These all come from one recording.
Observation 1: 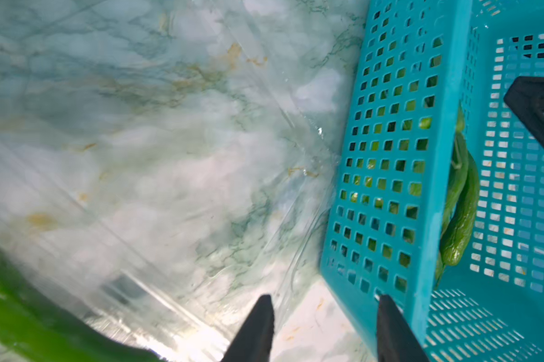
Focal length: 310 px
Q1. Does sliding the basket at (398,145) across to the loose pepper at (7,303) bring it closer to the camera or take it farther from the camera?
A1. closer

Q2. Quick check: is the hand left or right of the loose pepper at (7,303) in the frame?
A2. right

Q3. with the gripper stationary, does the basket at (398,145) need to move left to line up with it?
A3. yes

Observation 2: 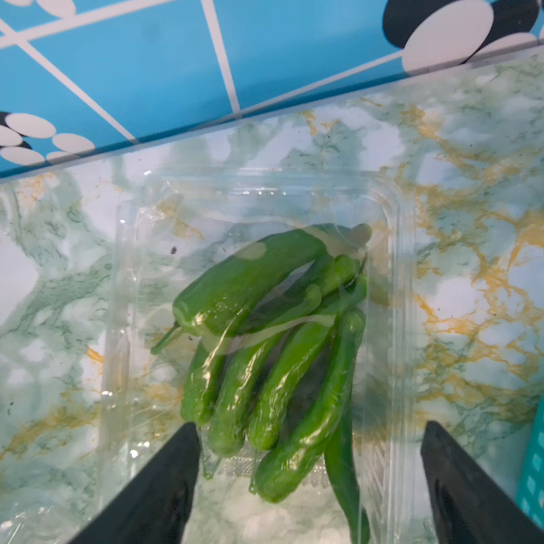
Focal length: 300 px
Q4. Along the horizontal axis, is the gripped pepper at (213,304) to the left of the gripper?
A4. yes

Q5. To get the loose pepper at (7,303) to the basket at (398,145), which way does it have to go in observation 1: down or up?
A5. up

